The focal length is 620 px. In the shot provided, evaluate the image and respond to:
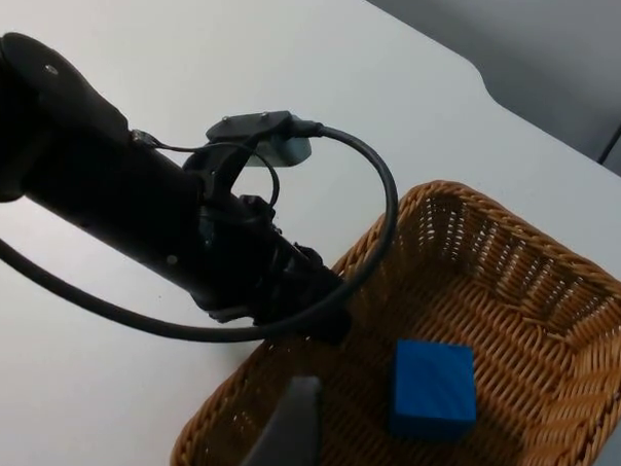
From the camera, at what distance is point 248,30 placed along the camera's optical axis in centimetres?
65.1

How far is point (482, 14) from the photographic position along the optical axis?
639mm

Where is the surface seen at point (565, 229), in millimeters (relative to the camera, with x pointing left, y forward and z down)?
(-213, 528, -2)

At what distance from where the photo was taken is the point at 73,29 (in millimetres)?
642

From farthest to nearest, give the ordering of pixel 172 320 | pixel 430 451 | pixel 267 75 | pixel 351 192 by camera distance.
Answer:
pixel 267 75
pixel 351 192
pixel 172 320
pixel 430 451

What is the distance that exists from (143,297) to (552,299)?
0.996ft

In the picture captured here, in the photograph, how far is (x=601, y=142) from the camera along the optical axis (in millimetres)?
626

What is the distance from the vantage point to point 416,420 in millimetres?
378

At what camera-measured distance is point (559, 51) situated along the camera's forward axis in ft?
1.971

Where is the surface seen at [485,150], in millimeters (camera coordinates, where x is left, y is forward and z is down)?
(-159, 573, -74)

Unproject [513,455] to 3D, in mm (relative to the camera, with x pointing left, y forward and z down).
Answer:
(-134, 414, 147)

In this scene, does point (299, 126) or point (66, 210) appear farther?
point (299, 126)

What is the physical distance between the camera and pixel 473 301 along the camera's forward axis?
1.566 ft

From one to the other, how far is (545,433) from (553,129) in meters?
0.361

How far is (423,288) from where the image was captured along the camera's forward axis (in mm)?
484

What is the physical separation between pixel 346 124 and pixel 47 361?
323 millimetres

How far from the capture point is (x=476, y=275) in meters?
0.485

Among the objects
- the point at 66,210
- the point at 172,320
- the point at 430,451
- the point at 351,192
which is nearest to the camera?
the point at 66,210

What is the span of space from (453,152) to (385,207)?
9.1 cm

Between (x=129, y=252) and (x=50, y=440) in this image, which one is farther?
(x=50, y=440)

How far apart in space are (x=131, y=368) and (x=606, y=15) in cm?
48.3

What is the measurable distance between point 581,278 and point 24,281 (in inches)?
16.08

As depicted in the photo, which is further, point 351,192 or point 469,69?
point 469,69
